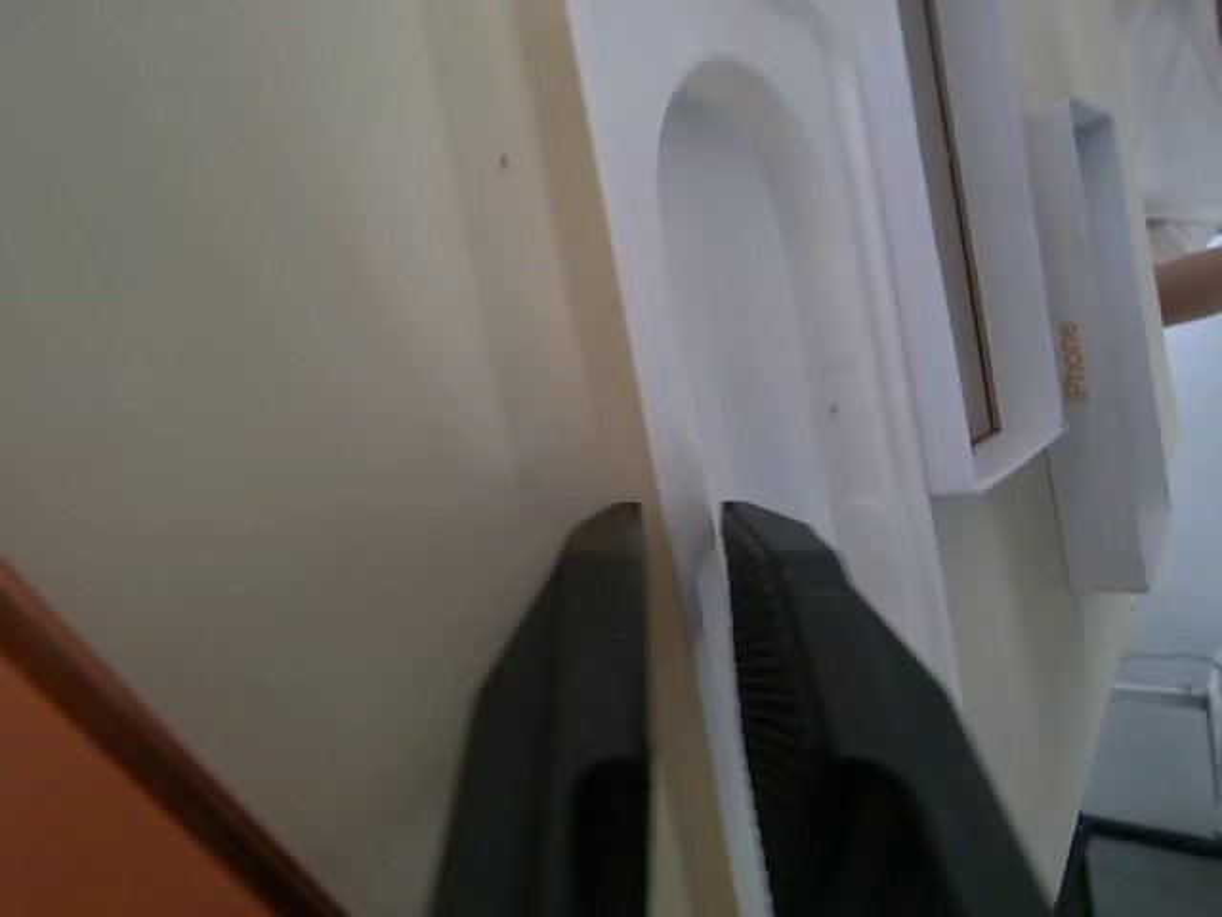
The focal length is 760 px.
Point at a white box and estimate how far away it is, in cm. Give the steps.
Location: (1110, 463)
Edge pixels: (1054, 103), (1127, 591)
Size in pixels = sqrt((1127 - 1054)**2 + (591 - 103)**2) = 493 px
Actual size ~ 18.7 cm
Distance from the camera = focal length * actual size / size in pixels = 760 * 18.7 / 493 = 28.8 cm
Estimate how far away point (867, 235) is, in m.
0.144
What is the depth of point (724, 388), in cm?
12.1
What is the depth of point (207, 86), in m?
0.072
